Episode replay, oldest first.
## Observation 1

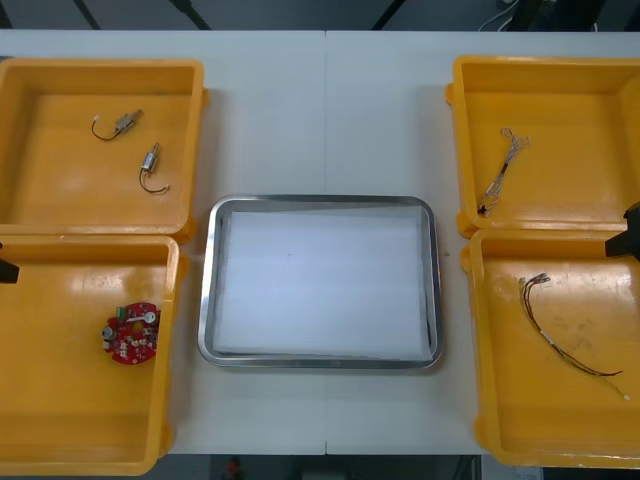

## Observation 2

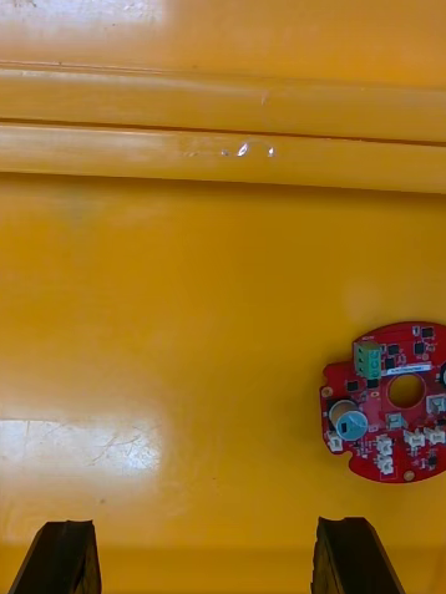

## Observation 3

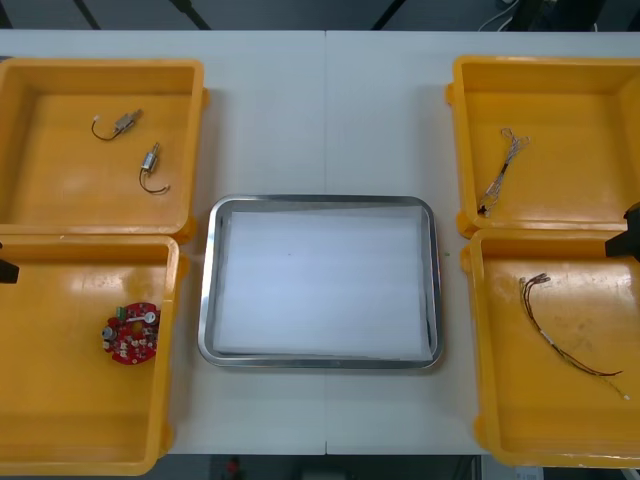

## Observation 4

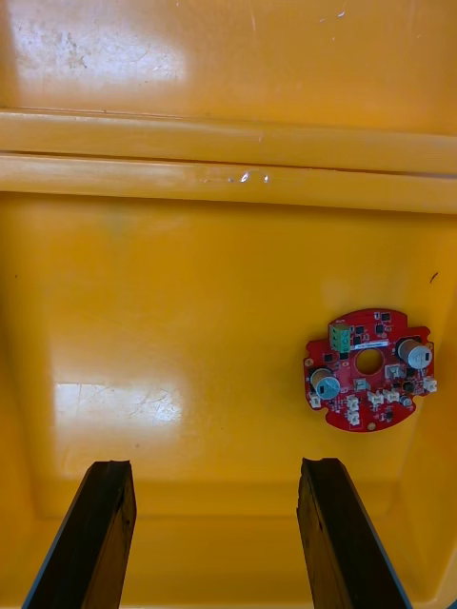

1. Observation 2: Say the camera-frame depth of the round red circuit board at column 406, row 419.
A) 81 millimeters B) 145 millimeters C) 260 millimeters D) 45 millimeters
C
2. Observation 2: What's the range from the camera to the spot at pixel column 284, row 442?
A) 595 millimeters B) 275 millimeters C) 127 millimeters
B
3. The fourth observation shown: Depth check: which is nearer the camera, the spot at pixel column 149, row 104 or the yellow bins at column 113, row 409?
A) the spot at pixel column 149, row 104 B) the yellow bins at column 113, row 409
A
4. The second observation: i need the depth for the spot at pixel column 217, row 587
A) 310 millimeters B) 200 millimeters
A
